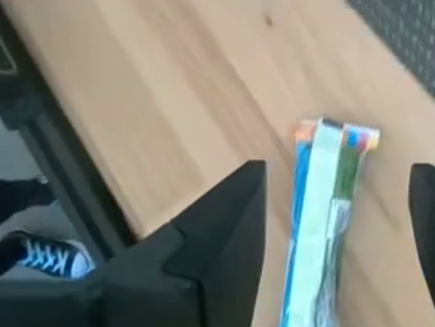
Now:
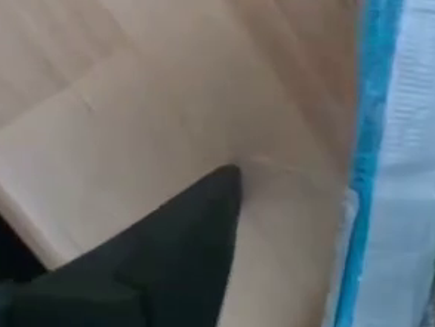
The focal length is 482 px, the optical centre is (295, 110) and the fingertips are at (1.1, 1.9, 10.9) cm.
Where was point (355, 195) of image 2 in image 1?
[292, 242]
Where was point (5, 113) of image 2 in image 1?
[161, 209]
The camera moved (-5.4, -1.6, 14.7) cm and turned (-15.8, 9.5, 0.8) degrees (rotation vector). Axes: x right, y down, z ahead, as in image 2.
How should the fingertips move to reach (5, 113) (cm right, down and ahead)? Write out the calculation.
Same point in image 1: (161, 209)
Lens distortion: small
Without the rotation = (161, 209) rotated by (15.8, -9.5, -0.8) degrees = (74, 79)
Parallax in x = 74 - 5 = 69 px
Pixels from centre = 74 - 295 = -221 px
Depth = (focal length * move right - pixels from centre * move ahead) / parallax = (482 * (-5.4) - (-221) * 14.7) / 69 = (-2602.8 - (-3248.7)) / 69 = 645.9 / 69 = 9.4 cm
Right of the camera = (x - centre x) * depth / focal length = (5 - 295) * 9.4 / 482 = -5.7 cm
Down from the camera = (y - centre y) * depth / focal length = (113 - 110) * 9.4 / 482 = 0.1 cm
From the fingertips = (right, down, depth) - fingertips = (-5.7, 0.1, 9.4) - (1.1, 1.9, 10.9) = (-6.8, -1.8, -1.5) cm
Between the fingers? no
